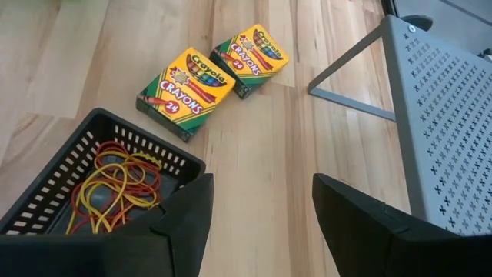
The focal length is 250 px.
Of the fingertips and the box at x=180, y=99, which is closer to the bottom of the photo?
the fingertips
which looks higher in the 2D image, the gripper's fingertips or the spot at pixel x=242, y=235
the gripper's fingertips
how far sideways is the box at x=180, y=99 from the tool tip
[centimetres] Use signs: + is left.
+8.5
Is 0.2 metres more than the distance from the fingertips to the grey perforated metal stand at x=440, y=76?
no
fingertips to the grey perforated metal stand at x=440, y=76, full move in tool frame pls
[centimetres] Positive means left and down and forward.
[-19.6, -2.9, +17.2]
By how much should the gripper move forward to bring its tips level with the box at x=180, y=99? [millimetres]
187
